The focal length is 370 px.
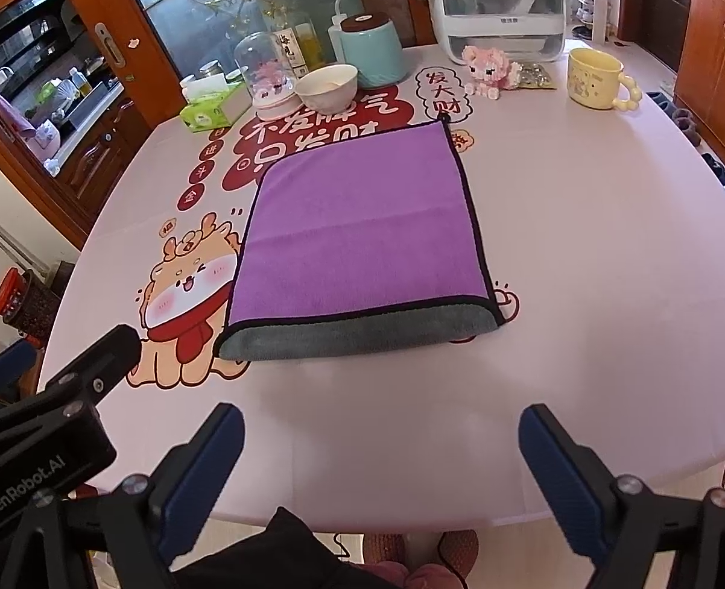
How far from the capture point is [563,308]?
0.320m

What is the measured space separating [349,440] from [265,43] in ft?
2.190

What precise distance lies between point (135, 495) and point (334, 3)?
0.881 meters

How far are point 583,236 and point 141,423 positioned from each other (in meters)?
0.560

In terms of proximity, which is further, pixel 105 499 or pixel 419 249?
pixel 419 249

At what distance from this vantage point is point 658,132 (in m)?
0.410

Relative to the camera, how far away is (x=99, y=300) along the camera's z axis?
0.510m

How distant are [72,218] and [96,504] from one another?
1628 millimetres

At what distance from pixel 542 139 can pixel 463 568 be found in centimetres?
96.9

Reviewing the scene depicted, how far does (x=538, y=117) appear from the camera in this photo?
47.6 centimetres

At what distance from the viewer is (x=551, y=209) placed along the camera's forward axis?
38.3cm

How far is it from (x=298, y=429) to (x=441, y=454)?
0.133 meters

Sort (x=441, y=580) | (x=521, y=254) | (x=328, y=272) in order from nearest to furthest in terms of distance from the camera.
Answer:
(x=521, y=254)
(x=328, y=272)
(x=441, y=580)

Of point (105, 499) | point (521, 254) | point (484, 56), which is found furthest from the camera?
point (484, 56)

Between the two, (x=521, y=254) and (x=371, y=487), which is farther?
(x=521, y=254)

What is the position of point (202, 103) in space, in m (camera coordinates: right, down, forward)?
(-0.341, -0.403, 0.651)

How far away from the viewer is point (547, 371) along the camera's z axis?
29.5 centimetres

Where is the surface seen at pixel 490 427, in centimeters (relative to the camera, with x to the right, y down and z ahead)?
(10.7, 11.3, 28.5)

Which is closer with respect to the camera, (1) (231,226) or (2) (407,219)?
(2) (407,219)

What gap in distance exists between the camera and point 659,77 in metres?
1.649

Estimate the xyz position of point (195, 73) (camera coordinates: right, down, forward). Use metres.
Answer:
(-0.437, -0.571, 0.757)

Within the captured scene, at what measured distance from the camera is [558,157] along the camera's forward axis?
42.2cm

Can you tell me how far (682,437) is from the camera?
0.221 m
